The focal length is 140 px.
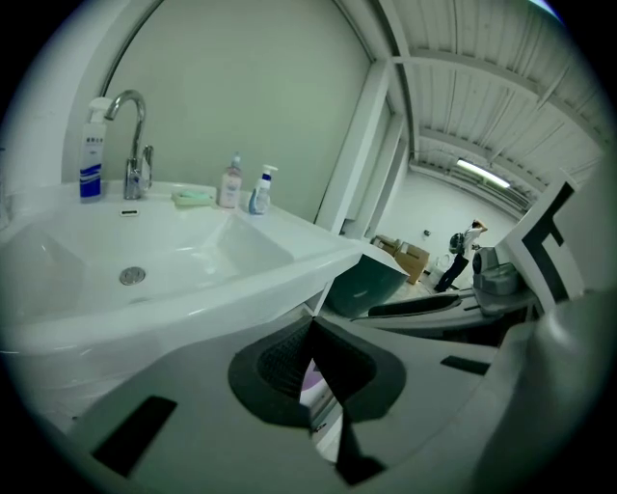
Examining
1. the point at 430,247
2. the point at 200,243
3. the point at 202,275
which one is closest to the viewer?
the point at 202,275

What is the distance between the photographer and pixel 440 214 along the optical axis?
9.612 feet

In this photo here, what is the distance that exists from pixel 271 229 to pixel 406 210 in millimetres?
4021

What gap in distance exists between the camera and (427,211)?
3.09m

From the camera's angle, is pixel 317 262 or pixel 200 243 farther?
pixel 200 243

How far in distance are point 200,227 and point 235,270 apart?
0.17 metres

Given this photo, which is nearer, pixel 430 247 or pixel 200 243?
pixel 200 243

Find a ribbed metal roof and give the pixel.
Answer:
[482,87]

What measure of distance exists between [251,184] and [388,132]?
7.342 feet

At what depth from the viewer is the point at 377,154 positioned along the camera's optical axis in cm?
182.1

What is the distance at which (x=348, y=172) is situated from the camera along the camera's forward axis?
119.7cm

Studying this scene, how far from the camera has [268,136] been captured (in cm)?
67.1

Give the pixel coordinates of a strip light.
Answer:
[486, 174]

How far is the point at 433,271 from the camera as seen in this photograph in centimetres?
293.8

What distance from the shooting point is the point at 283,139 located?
747mm

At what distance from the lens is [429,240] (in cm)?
316.6

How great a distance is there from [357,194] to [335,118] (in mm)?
1052

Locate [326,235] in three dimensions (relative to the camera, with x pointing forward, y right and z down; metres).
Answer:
(0.426, 0.047, -0.026)

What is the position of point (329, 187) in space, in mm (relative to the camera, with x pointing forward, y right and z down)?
(1309, 177, -537)
